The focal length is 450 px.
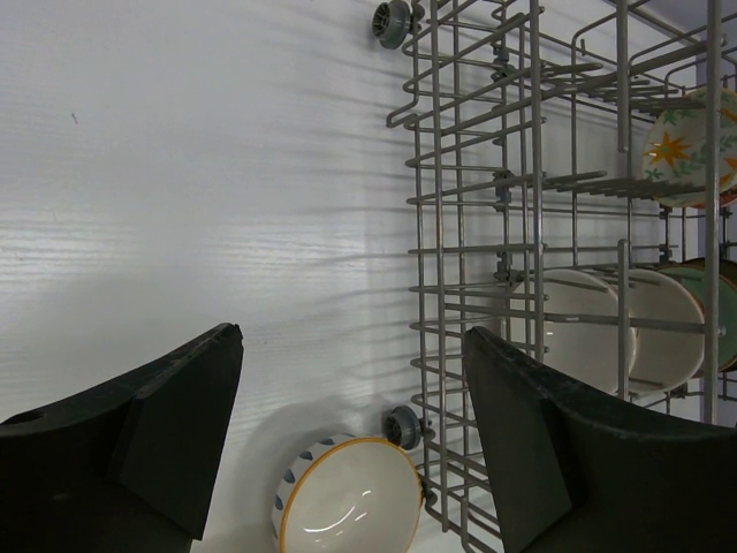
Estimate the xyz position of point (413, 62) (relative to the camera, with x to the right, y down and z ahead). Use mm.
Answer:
(35, -185, 376)

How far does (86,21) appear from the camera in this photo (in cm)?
26.7

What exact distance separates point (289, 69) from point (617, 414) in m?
0.333

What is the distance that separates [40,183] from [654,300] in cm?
47.2

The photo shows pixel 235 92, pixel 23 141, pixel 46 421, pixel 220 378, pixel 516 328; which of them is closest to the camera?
pixel 46 421

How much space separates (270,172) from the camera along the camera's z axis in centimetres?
32.6

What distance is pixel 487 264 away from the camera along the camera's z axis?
0.430 meters

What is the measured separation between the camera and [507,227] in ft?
1.422

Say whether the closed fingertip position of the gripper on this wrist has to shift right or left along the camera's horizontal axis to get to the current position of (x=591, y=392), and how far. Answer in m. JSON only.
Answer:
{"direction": "right", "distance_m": 0.048}

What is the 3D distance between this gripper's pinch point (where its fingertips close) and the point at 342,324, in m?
0.211

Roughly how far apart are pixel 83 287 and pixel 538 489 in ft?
0.906

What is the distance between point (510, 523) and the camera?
0.100m

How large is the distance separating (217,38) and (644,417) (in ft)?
1.104

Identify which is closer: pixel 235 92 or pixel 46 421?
pixel 46 421

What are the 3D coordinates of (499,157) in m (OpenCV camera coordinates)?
(0.127, -0.125, 0.447)

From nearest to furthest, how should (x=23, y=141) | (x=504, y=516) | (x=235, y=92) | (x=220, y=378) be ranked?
1. (x=504, y=516)
2. (x=220, y=378)
3. (x=23, y=141)
4. (x=235, y=92)

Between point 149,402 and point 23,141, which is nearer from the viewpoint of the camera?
point 149,402

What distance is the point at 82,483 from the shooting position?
6.7 cm

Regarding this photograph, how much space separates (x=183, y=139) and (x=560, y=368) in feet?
1.140

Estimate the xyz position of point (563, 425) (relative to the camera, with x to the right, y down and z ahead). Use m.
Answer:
(0.031, 0.023, 0.073)

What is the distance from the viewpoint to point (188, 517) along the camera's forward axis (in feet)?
0.344

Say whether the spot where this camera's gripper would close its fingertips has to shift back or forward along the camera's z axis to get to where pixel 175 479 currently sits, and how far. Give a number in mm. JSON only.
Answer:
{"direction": "back", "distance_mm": 51}

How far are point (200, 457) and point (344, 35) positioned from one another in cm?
34.5

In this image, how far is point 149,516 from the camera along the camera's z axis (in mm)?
87

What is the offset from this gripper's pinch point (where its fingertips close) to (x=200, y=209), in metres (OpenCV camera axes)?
(-0.109, -0.066, 0.152)

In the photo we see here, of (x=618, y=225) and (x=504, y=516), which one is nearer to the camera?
(x=504, y=516)

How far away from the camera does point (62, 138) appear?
26.1 centimetres
